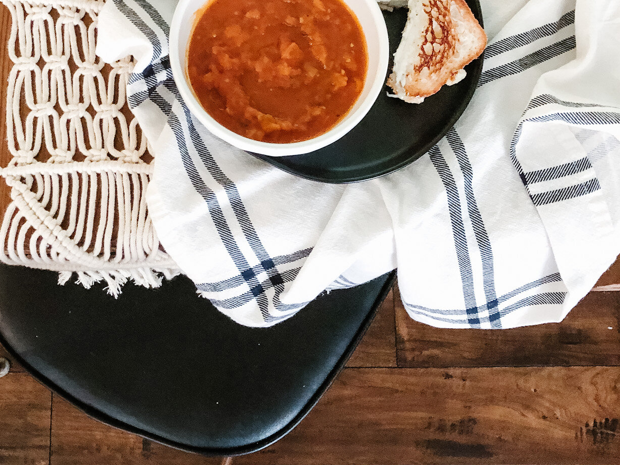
Q: Please report the distance between the lens and the bowl of tomato soup at (279, 49). Answer in a sentence.
A: Seen from the camera, the bowl of tomato soup at (279, 49) lies at a depth of 72 cm.
